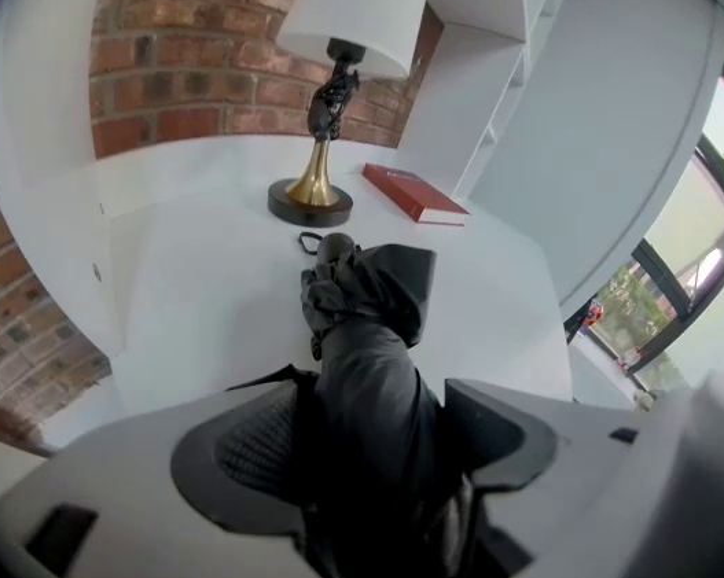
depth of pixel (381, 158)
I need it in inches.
Roughly 21.5 in.

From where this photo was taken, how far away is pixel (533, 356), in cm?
Roughly 23.0 cm.

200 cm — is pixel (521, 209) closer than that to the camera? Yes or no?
Yes.

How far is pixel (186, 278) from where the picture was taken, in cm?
Roughly 16.4 cm.

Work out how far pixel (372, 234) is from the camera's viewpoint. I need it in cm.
Roughly 31.2 cm.

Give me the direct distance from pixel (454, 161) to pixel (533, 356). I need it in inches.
Roughly 20.8 in.

